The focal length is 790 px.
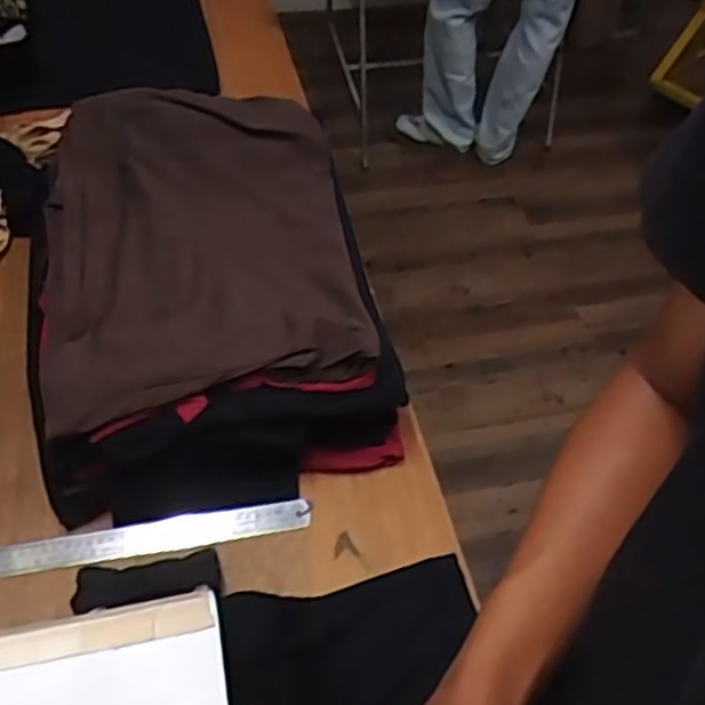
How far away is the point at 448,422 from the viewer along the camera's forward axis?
1.778 m

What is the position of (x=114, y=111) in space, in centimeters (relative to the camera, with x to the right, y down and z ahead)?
(-29.0, -29.5, 95.5)

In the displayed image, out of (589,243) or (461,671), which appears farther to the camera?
(589,243)

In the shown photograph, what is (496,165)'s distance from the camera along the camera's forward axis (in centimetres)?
244.8

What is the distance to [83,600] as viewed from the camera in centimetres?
70.3

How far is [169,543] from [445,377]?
1.157 metres

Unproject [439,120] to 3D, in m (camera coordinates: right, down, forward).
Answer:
(0.270, -0.722, 2.411)

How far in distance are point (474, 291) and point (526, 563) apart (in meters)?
1.659

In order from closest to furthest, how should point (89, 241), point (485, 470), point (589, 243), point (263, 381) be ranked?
point (263, 381) → point (89, 241) → point (485, 470) → point (589, 243)

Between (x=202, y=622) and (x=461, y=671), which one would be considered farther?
(x=202, y=622)

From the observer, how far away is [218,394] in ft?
2.419

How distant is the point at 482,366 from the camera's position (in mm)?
1883

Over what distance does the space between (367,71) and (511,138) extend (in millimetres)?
488

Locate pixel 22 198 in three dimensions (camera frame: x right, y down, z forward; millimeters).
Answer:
(-438, -205, 1045)

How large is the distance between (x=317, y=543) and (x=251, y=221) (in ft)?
1.305

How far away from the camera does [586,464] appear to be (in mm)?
466

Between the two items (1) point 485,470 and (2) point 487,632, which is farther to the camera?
(1) point 485,470

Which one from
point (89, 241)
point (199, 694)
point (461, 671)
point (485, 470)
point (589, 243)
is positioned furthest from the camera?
point (589, 243)

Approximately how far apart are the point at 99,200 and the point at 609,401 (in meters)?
0.661

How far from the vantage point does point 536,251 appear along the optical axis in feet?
7.195

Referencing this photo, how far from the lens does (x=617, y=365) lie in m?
1.902

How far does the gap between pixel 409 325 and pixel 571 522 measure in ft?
4.947

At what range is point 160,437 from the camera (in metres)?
0.734
